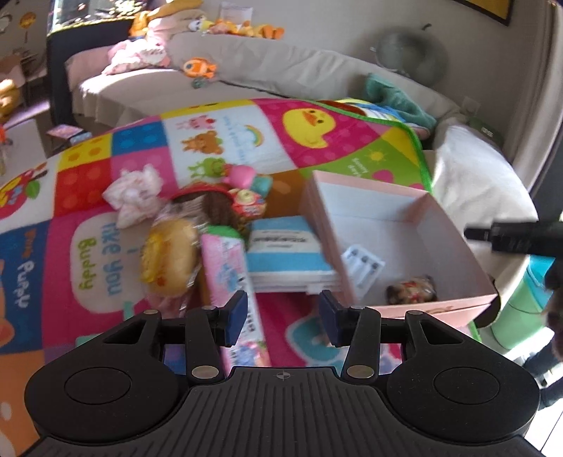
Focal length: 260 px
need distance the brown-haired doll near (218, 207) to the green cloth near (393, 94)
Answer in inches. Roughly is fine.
32 in
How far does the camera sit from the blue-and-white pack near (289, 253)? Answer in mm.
221 mm
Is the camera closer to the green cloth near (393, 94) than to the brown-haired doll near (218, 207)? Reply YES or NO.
NO
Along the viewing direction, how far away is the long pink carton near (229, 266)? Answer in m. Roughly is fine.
0.21 m
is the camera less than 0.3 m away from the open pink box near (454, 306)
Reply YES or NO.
YES
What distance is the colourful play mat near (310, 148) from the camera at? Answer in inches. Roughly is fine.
19 in
